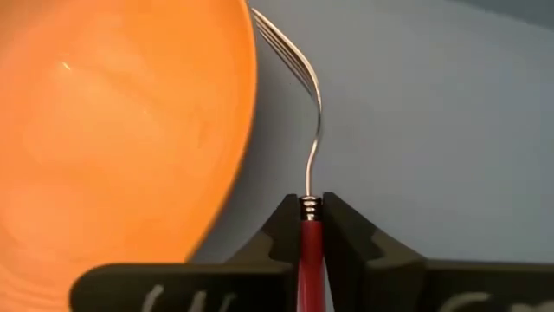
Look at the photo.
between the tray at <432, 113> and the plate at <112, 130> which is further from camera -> plate
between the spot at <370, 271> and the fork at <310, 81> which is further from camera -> fork at <310, 81>
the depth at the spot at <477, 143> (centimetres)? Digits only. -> 11.8
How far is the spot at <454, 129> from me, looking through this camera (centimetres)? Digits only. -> 12.1
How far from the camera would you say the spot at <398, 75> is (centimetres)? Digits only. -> 13.3
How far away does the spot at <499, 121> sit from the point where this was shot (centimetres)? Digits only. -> 11.7
